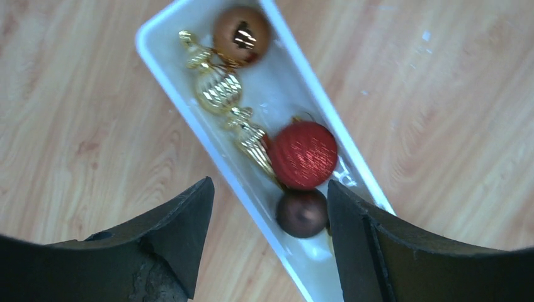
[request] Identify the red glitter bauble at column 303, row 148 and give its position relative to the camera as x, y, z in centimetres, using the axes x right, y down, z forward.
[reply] (2.4, -0.4, 21.2)
